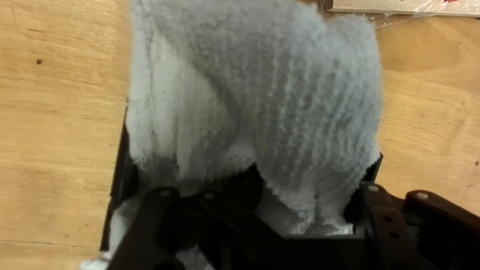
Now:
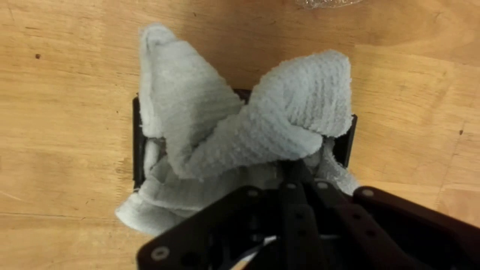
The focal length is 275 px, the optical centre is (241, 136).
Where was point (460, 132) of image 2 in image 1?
[476, 163]
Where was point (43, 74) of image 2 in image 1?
[43, 82]
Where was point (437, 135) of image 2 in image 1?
[454, 165]
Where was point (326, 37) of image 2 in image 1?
hidden
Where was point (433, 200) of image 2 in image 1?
hidden
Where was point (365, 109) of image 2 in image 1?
[385, 136]
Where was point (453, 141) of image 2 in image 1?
[469, 172]
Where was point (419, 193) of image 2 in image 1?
hidden
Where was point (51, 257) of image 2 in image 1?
out of view
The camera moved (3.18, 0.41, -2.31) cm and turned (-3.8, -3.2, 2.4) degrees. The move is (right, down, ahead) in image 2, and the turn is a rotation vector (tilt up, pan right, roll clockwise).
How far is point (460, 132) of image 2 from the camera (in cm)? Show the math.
In image 1: (476, 163)
Lens distortion: small
With the camera's turn undone = (476, 163) rotated by (3.8, 3.2, -2.4) degrees = (504, 135)
Shift in x = 504 - 460 = 44 px
Pixels from centre = 504 - 241 = 263 px
Depth = (focal length * move right - pixels from centre * move ahead) / shift = (275 * 3.18 - 263 * (-2.31)) / 44 = (874.5 - (-607.53)) / 44 = 1482.03 / 44 = 33.7 cm
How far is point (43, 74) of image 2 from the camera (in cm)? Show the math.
In image 1: (43, 82)
Lens distortion: small
With the camera's turn undone = (43, 82) rotated by (3.8, 3.2, -2.4) degrees = (61, 73)
Shift in x = 61 - 43 = 18 px
Pixels from centre = 61 - 241 = -180 px
Depth = (focal length * move right - pixels from centre * move ahead) / shift = (275 * 3.18 - (-180) * (-2.31)) / 18 = (874.5 - 415.8) / 18 = 458.7 / 18 = 25.5 cm
